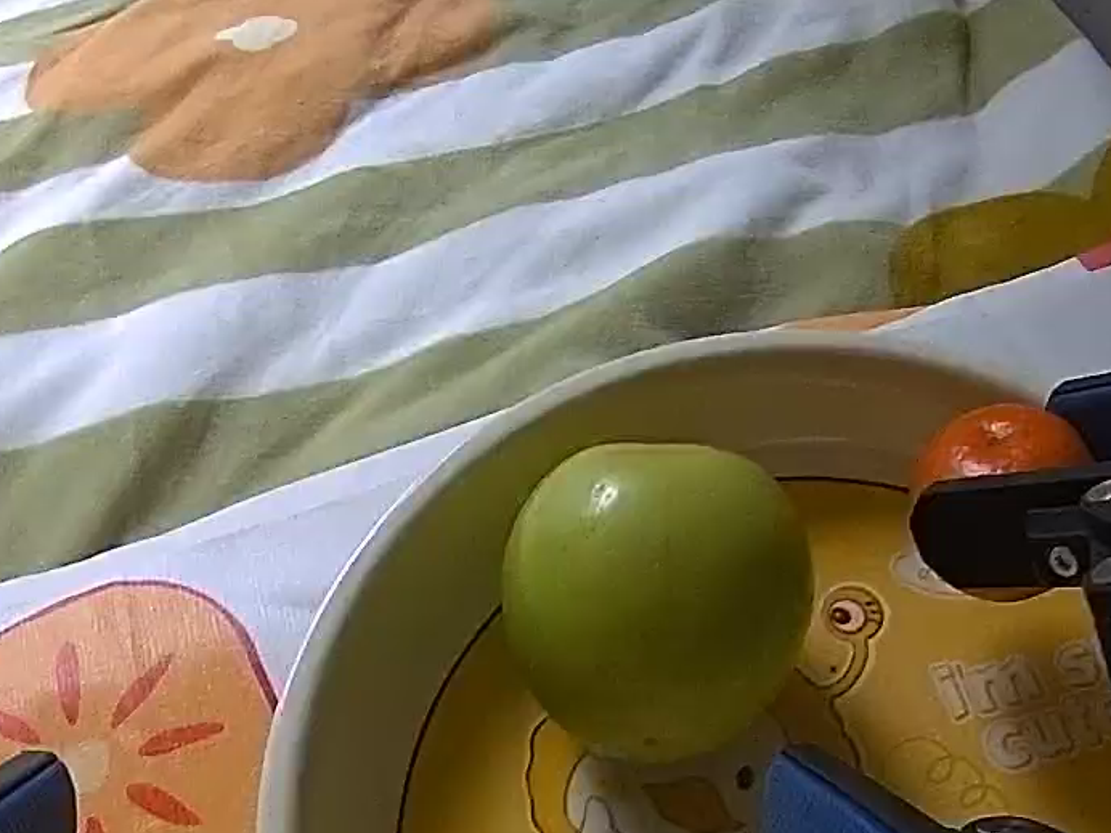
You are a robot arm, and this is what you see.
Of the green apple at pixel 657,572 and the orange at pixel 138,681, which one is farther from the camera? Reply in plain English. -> Of the orange at pixel 138,681 and the green apple at pixel 657,572, the one with the larger depth is the orange.
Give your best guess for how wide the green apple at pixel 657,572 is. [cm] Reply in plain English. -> The span of the green apple at pixel 657,572 from edge to edge is 5.3 cm.
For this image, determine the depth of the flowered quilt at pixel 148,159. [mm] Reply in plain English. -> The estimated depth of the flowered quilt at pixel 148,159 from the camera is 636 mm.
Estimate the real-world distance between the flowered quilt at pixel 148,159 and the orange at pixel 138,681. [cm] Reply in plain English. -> The Euclidean distance from the flowered quilt at pixel 148,159 to the orange at pixel 138,681 measures 46.1 cm.
